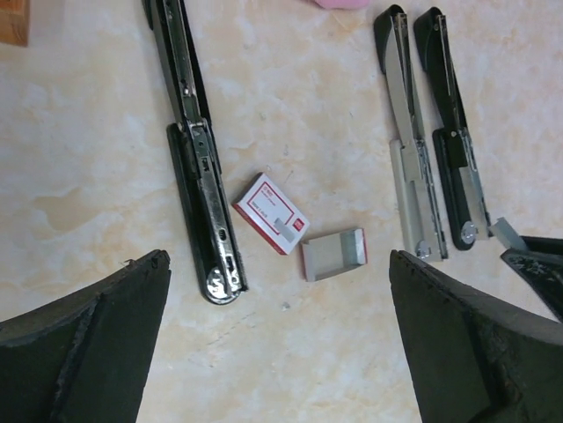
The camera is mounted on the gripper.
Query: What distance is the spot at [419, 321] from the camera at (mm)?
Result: approximately 119 millimeters
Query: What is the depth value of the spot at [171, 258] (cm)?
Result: approximately 30.2 centimeters
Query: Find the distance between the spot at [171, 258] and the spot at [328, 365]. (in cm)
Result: approximately 19.5 centimeters
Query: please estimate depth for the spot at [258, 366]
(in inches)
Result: approximately 13.4 inches
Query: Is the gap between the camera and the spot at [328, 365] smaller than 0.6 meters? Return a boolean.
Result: true
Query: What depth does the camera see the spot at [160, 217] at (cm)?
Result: approximately 29.8 centimeters
